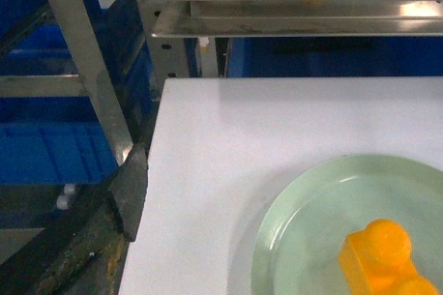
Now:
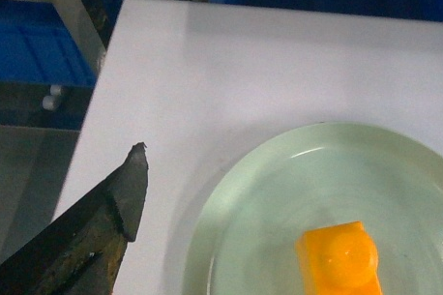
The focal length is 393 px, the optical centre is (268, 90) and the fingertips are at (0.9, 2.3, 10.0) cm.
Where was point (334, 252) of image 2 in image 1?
[375, 238]
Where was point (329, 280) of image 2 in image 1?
[373, 264]
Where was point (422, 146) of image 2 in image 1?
[431, 169]
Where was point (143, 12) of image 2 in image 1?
[183, 88]
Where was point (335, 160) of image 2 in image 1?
[360, 187]
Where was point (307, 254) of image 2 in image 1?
[351, 253]
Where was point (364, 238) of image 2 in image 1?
[397, 225]
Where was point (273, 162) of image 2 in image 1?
[309, 193]
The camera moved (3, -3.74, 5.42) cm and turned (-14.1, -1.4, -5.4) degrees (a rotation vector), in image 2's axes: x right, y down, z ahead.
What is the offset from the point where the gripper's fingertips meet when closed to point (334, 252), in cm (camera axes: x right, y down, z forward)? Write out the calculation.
Same point in image 1: (375, 238)
Lens distortion: small
With the camera's turn undone = (375, 238) rotated by (14.1, 1.4, 5.4) degrees = (369, 145)
Disparity in y = 145 − 252 = -107 px
Pixels from centre = 145 − 90 = 55 px
Depth = (focal length × move down − pixels from centre × move ahead) ÷ disparity = (393 × (-3.74) − 55 × 5.42) ÷ (-107) = (-1469.82 − 298.1) ÷ (-107) = -1767.92 ÷ (-107) = 16.5 cm
Right of the camera = (x − centre x) × depth ÷ focal length = (334 − 268) × 16.5 ÷ 393 = 2.8 cm
Down from the camera = (y − centre y) × depth ÷ focal length = (252 − 90) × 16.5 ÷ 393 = 6.8 cm
Offset = (right, down, depth) − fingertips = (2.8, 6.8, 16.5) − (0.9, 2.3, 10.0) = (1.9, 4.5, 6.5) cm
Would closing now pinch that exact spot? no
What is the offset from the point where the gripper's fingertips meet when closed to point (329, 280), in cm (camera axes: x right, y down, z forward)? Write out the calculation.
Same point in image 1: (373, 264)
Lens distortion: small
With the camera's turn undone = (373, 264) rotated by (14.1, 1.4, 5.4) degrees = (364, 167)
Disparity in y = 167 − 280 = -113 px
Pixels from centre = 167 − 90 = 77 px
Depth = (focal length × move down − pixels from centre × move ahead) ÷ disparity = (393 × (-3.74) − 77 × 5.42) ÷ (-113) = (-1469.82 − 417.34) ÷ (-113) = -1887.16 ÷ (-113) = 16.7 cm
Right of the camera = (x − centre x) × depth ÷ focal length = (329 − 268) × 16.7 ÷ 393 = 2.6 cm
Down from the camera = (y − centre y) × depth ÷ focal length = (280 − 90) × 16.7 ÷ 393 = 8.1 cm
Offset = (right, down, depth) − fingertips = (2.6, 8.1, 16.7) − (0.9, 2.3, 10.0) = (1.7, 5.8, 6.7) cm
Would closing now pinch that exact spot? no
